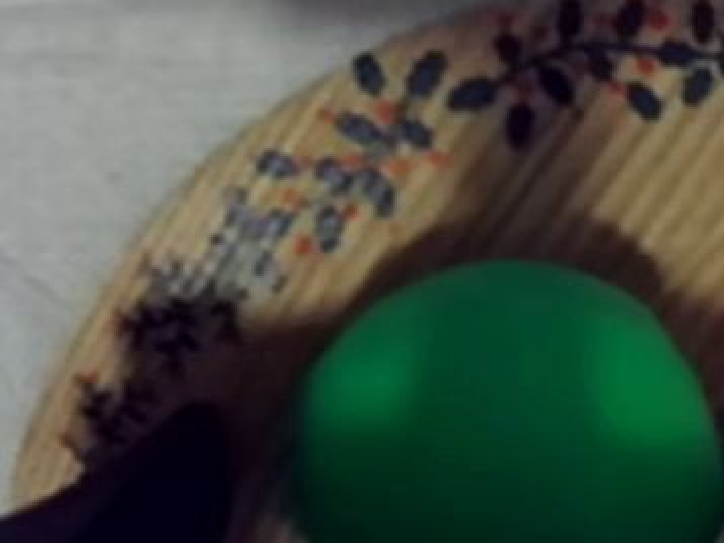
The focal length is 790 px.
- camera proximity pixel [362, 388] vs pixel [102, 106]: Pixel [362, 388].
- camera proximity pixel [315, 428] vs pixel [430, 37]: Pixel [315, 428].
- depth of pixel [234, 195]: 138 mm.
- pixel [666, 106] distance to camera: 129 mm.
- pixel [684, 25] depth estimate: 126 mm.
